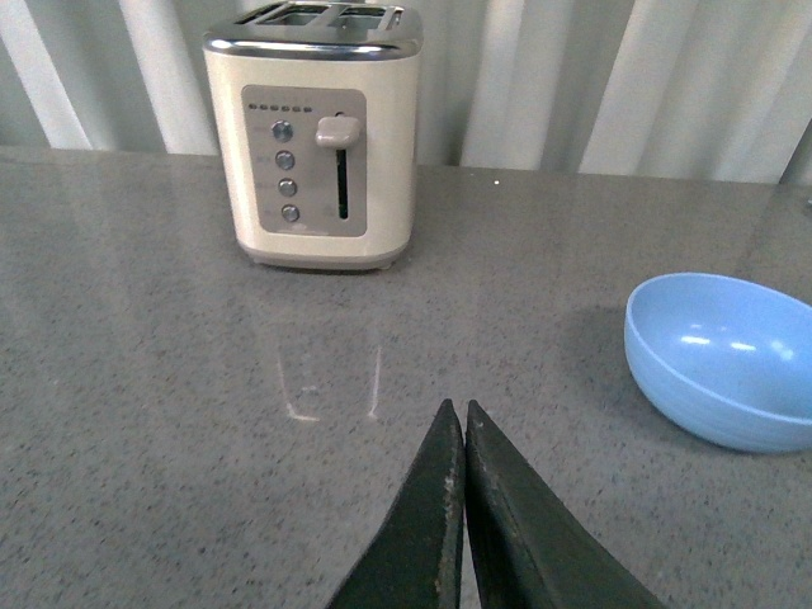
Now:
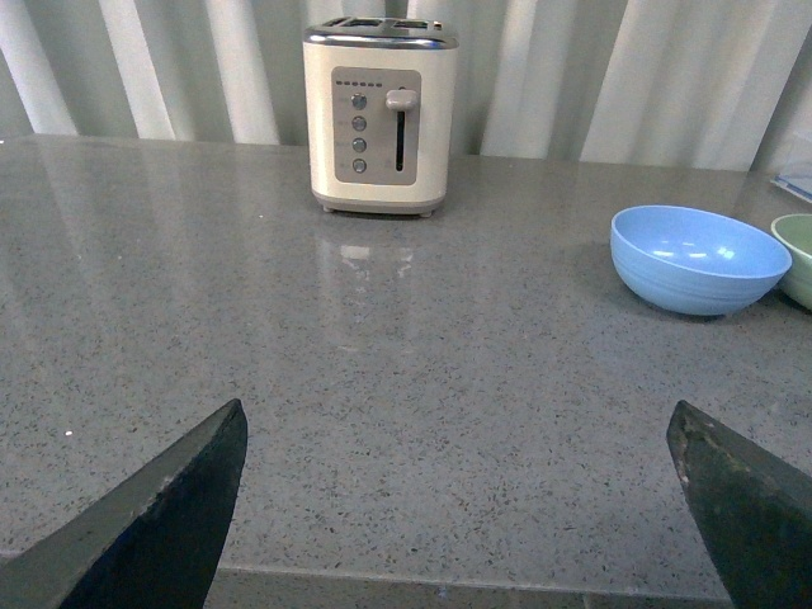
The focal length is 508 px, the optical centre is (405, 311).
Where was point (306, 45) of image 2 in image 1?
[208, 53]
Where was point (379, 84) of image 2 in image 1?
[308, 108]
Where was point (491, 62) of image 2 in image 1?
[472, 54]
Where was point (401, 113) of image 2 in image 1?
[340, 149]
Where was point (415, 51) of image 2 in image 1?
[356, 63]
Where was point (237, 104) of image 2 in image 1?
[164, 107]
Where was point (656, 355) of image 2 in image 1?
[692, 528]
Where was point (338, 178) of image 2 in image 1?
[264, 227]
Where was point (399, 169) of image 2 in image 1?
[343, 217]
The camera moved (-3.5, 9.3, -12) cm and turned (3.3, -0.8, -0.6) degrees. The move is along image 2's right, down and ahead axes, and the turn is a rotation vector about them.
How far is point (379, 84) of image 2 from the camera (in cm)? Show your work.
Match in image 1: (308, 108)
Lens distortion: small
Without the rotation = (308, 108) rotated by (-3.3, 0.8, 0.6) degrees = (319, 141)
Shift in x = 319 - 379 = -60 px
Pixels from centre = 319 - 405 = -86 px
Depth = (focal length * move right - pixels from centre * move ahead) / shift = (508 * (-3.5) - (-86) * (-12)) / (-60) = (-1778 - 1032) / (-60) = -2810 / (-60) = 46.8 cm
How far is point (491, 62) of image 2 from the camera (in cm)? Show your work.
Match in image 1: (472, 54)
Lens distortion: small
Without the rotation = (472, 54) rotated by (-3.3, 0.8, 0.6) degrees = (480, 90)
Shift in y = 90 - 62 = 28 px
Pixels from centre = 90 - 311 = -221 px
Depth = (focal length * move down - pixels from centre * move ahead) / shift = (508 * 9.3 - (-221) * (-12)) / 28 = (4724.4 - 2652) / 28 = 2072.4 / 28 = 74.0 cm
